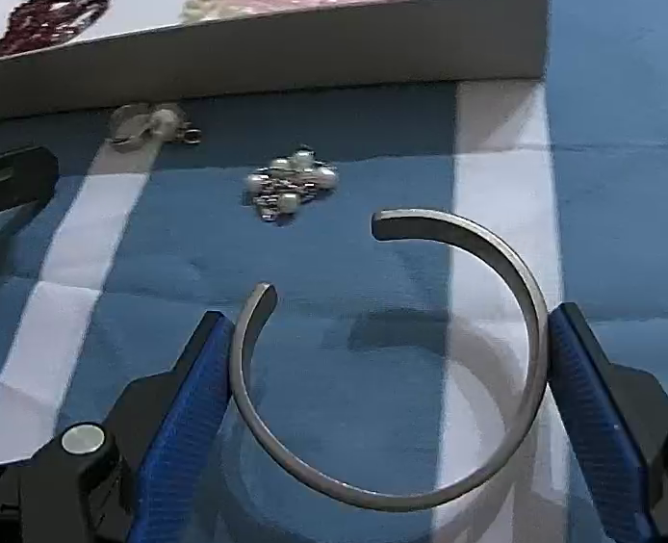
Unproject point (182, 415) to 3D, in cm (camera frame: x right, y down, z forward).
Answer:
(-2.4, 2.3, 9.1)

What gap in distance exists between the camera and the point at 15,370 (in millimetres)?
163

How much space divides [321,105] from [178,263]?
7.2 centimetres

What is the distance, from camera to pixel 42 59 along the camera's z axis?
0.648 ft

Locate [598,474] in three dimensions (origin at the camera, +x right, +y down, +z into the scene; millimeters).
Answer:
(40, 33, 83)

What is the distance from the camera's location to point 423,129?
179mm

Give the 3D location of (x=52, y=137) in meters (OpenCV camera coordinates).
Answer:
(-0.117, -0.050, 0.220)

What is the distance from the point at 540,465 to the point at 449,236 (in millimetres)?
56

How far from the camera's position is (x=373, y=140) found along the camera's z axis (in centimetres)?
18.0

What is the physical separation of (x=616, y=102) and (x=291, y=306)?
0.118 metres

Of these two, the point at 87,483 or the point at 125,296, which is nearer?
the point at 87,483

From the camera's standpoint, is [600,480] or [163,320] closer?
[600,480]

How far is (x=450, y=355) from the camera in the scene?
0.138 metres

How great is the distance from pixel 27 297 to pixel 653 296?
0.605 feet

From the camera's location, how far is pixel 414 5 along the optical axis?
0.161 m

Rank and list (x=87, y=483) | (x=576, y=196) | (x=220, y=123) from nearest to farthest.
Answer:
(x=87, y=483) < (x=576, y=196) < (x=220, y=123)

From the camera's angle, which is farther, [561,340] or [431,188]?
[431,188]

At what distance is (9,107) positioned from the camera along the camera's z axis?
0.741 ft

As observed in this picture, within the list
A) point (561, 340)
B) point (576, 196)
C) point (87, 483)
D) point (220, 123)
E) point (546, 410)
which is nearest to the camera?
point (87, 483)

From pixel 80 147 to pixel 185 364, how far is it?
14.5cm

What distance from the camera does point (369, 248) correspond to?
0.160 metres

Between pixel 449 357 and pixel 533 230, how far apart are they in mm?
42

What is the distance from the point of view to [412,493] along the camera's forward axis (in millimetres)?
123
